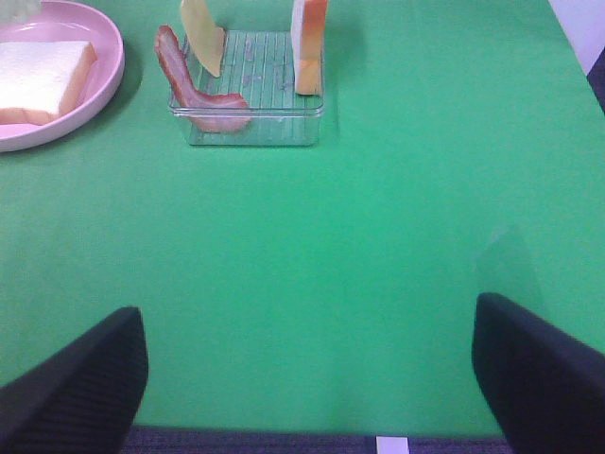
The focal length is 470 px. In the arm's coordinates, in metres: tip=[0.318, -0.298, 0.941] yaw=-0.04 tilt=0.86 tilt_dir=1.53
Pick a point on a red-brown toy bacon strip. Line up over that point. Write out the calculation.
Red-brown toy bacon strip: pixel (171, 57)
Spot straight below the gripper: (294, 415)
Gap right in the picture ~ -0.104 m
Gap up in the picture ~ 0.276 m
Picture right, in the arm's axes = (cos(yaw), sin(yaw)) = (cos(-0.04), sin(-0.04)) = (0.999, -0.040)
Picture up, in the arm's axes = (-sin(yaw), cos(yaw)) = (0.040, 0.999)
Move = gap right * picture right + gap up * picture up = -0.104 * (0.999, -0.040) + 0.276 * (0.040, 0.999) = (-0.093, 0.280) m
Goal = tip + move = (0.318, -0.298) + (-0.093, 0.280) = (0.225, -0.018) m
Length of the move = sqrt((-0.093)**2 + 0.280**2) = 0.295 m
Lined up before the move (within 0.02 m)? 0.295 >= 0.02, so no
